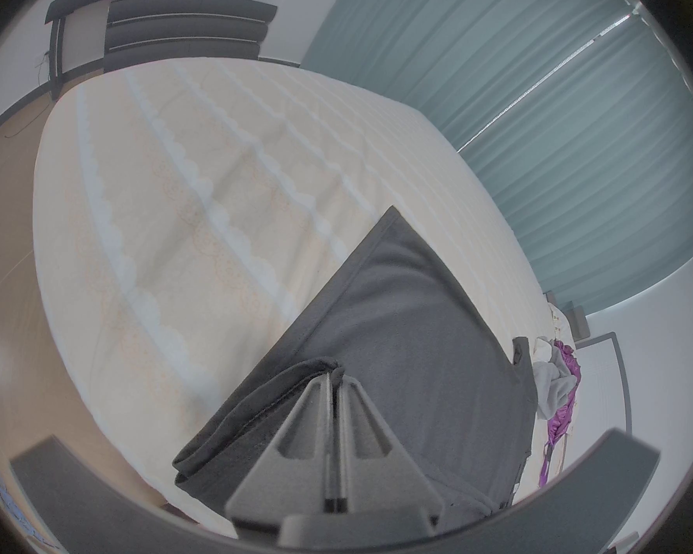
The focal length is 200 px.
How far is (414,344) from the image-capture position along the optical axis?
19.1cm

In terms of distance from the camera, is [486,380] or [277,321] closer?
[277,321]

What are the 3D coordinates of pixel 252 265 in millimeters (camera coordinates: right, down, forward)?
(-68, -8, 138)

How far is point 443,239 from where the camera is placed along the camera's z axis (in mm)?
325

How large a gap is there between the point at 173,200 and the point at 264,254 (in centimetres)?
8.6

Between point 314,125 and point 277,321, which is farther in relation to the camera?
point 314,125

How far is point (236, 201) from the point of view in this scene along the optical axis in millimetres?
148

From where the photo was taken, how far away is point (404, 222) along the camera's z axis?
0.808 feet

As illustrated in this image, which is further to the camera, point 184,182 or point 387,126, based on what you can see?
point 387,126

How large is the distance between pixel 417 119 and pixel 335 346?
3.404ft

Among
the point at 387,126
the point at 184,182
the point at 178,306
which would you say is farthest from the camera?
the point at 387,126

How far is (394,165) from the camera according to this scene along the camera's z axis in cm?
34.0

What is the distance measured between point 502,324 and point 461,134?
4.582 ft

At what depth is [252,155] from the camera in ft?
0.57

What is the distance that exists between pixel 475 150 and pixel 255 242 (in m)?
1.60

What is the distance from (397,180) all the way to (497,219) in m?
0.75

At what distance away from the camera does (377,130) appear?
0.38 m

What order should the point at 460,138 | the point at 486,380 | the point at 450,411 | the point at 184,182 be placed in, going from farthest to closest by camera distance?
the point at 460,138 > the point at 486,380 > the point at 450,411 > the point at 184,182

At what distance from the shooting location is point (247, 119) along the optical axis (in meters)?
0.19

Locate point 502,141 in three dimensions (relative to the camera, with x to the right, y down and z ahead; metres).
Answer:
(1.041, -0.886, 0.979)

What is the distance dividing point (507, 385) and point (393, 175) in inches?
16.73

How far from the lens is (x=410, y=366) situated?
178mm

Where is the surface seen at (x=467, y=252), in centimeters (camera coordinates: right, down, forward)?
(24.1, -4.8, 36.9)
